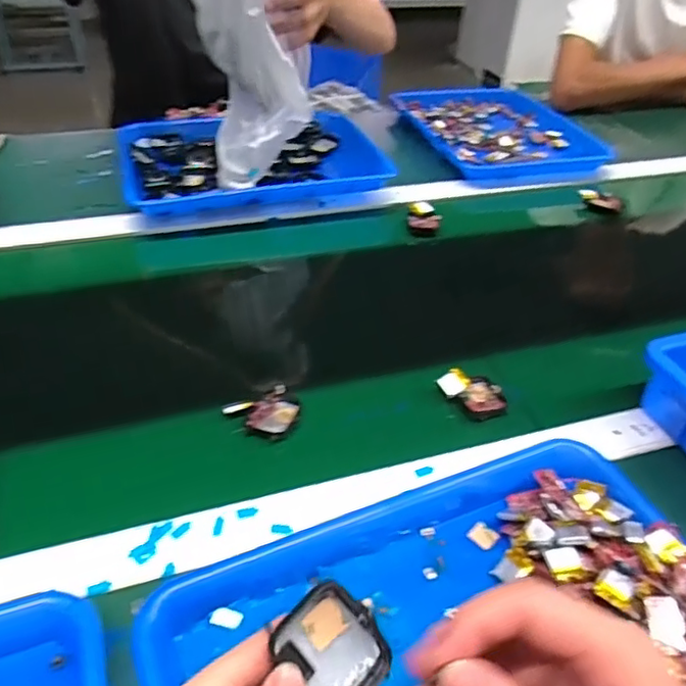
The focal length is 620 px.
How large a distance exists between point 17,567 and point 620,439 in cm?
44.9

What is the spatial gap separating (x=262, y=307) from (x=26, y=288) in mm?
306

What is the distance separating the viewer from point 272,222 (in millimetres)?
747

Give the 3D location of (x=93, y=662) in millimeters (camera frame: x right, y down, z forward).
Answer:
(-130, 166, 320)

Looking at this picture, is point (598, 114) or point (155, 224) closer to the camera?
point (155, 224)

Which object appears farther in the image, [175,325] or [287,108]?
[175,325]

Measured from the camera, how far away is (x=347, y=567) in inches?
15.46

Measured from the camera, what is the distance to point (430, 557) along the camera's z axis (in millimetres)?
403

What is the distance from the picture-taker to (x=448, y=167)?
2.938ft

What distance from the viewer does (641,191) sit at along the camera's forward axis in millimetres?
1354

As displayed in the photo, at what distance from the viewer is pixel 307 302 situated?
1003mm

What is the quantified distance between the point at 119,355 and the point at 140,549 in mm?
698

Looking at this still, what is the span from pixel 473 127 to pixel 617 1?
348mm

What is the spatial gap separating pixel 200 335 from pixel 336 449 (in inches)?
12.26

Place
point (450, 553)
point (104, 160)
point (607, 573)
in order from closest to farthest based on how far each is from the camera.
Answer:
point (607, 573) → point (450, 553) → point (104, 160)

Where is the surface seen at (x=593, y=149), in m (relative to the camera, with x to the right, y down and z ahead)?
(0.373, -0.288, 0.920)

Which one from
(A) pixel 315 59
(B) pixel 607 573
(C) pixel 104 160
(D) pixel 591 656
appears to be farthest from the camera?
(A) pixel 315 59

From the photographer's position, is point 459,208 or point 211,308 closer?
point 459,208

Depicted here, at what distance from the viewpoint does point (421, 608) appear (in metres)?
0.376

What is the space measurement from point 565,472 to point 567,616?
236 millimetres

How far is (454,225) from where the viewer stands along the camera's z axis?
34.48 inches

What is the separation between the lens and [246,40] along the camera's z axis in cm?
67.9

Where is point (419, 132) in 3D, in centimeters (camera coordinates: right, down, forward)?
(11.7, -32.3, 94.8)
